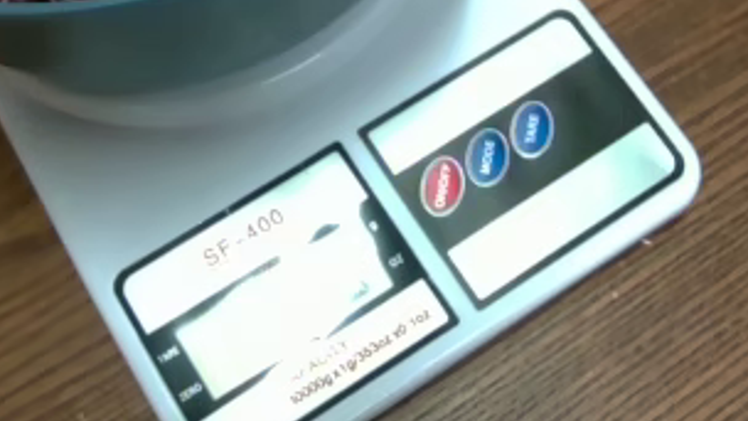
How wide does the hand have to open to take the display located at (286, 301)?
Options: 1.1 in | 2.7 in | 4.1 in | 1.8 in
2.7 in
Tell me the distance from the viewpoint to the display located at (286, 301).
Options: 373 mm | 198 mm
198 mm
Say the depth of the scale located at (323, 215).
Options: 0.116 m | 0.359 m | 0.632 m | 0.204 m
0.204 m
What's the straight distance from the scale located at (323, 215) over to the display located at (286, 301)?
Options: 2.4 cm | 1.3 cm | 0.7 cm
2.4 cm
